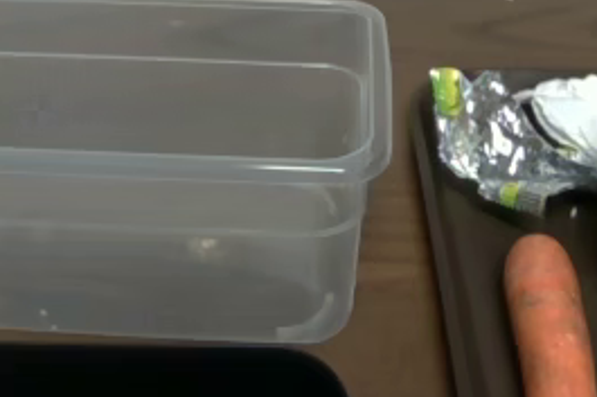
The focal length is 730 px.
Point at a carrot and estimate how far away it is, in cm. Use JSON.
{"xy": [539, 278], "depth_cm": 29.1}
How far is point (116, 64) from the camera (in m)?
0.37
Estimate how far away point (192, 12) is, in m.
0.35
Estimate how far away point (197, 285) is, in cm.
28.1
